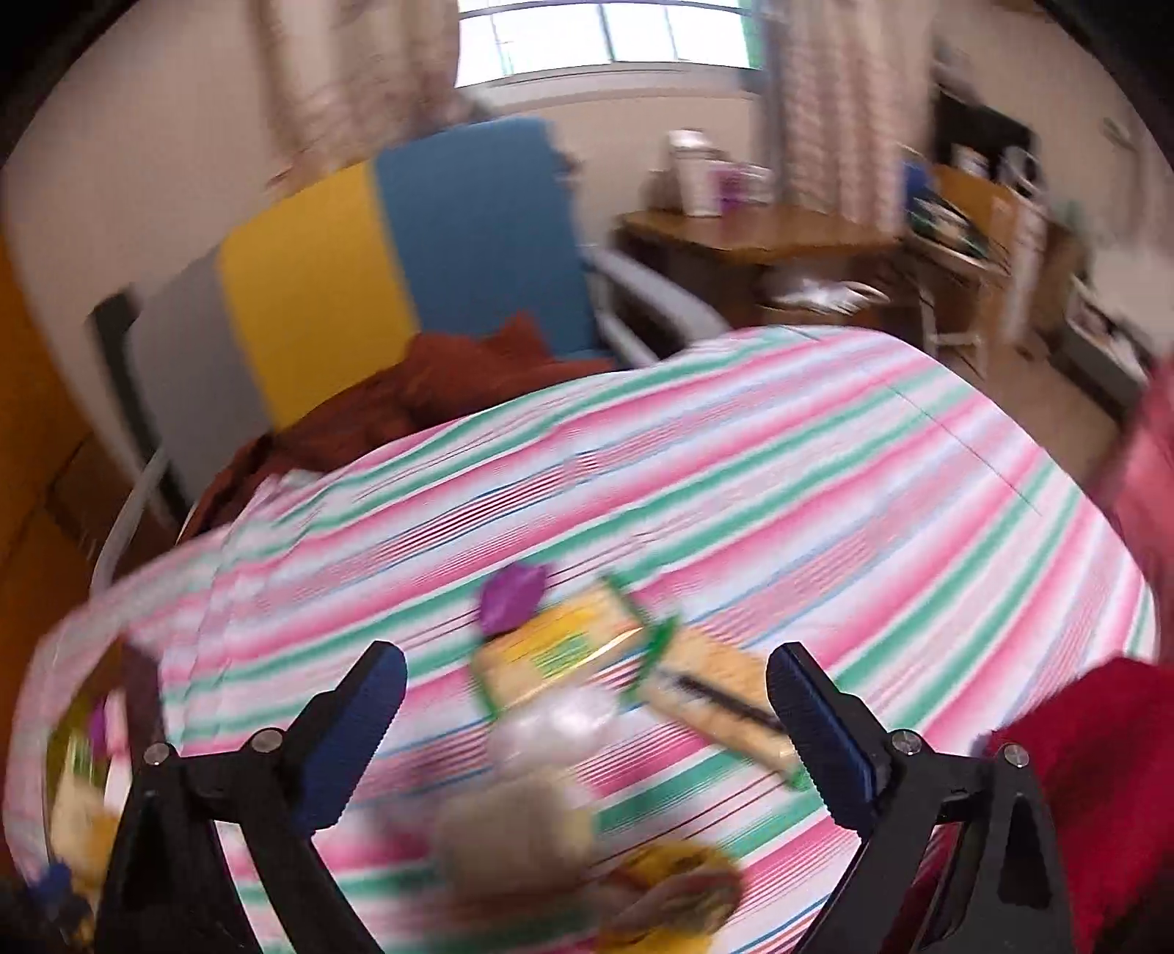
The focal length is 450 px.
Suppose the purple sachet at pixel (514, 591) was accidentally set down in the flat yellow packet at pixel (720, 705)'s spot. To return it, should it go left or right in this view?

Left

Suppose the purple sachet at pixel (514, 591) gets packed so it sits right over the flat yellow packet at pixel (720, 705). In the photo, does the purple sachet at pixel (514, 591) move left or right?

Right

